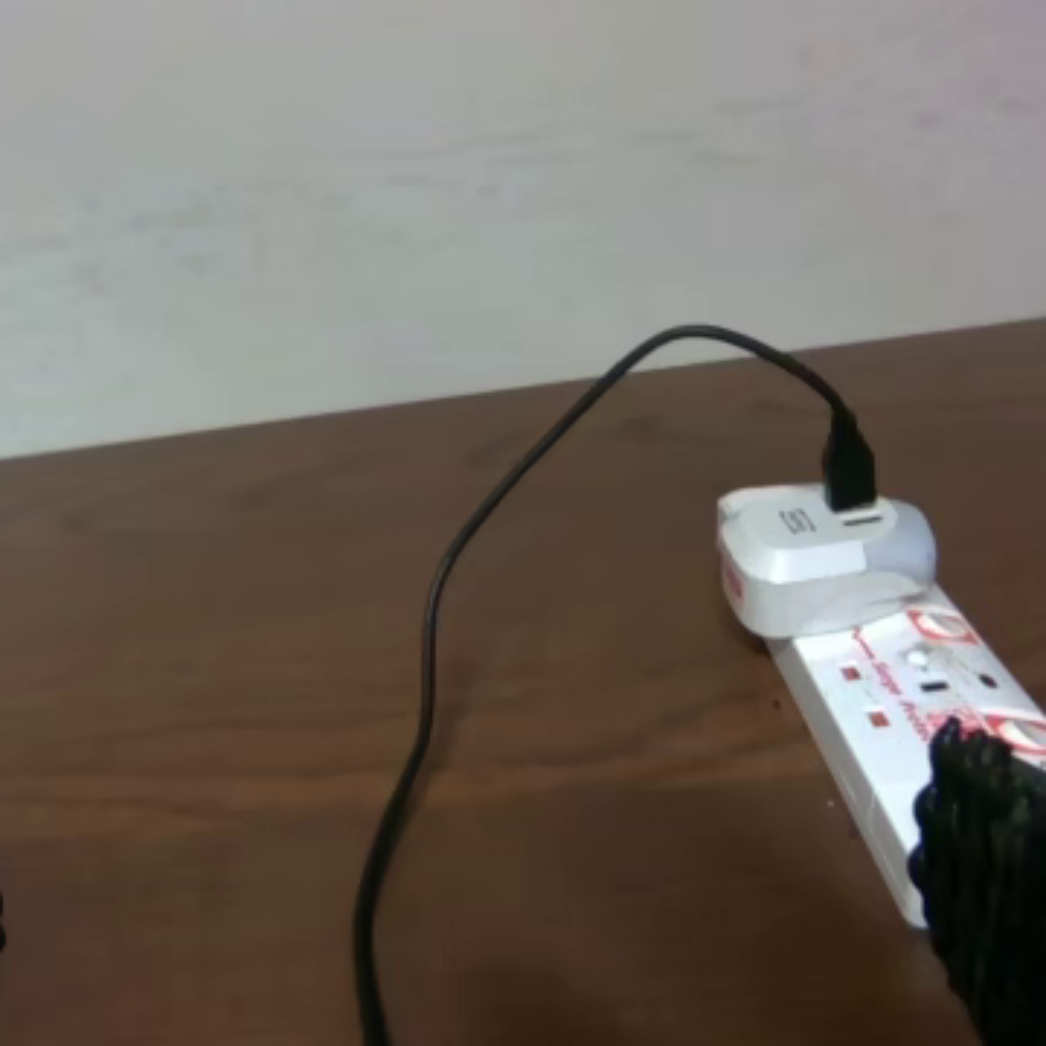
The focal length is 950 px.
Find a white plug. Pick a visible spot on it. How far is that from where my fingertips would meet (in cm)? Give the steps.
Where the fingertips would meet: pixel (419, 864), depth ~ 9.5 cm
White plug: pixel (826, 568), depth ~ 32.0 cm
Ahead = object depth - fingertip depth = 32.0 - 9.5 = 22.5 cm
Right of the fingertips ~ 13.8 cm
Down from the fingertips ~ -1.8 cm
Total distance = sqrt(ahead**2 + right**2 + down**2) = sqrt(22.5**2 + 13.8**2 + (-1.8)**2) = 26.5 cm
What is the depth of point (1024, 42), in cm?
50.6
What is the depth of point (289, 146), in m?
0.545
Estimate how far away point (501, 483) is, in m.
0.503
